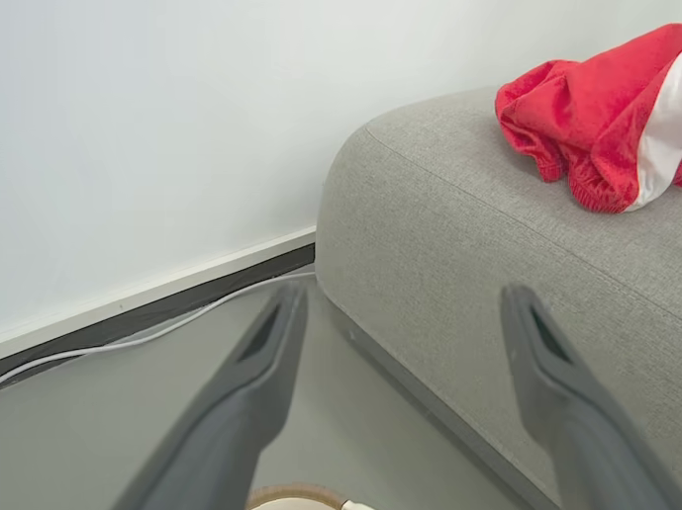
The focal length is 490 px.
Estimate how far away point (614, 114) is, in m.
0.350
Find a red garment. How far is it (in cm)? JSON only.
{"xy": [622, 128], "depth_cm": 33.9}
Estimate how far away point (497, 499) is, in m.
0.495
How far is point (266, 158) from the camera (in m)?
0.610
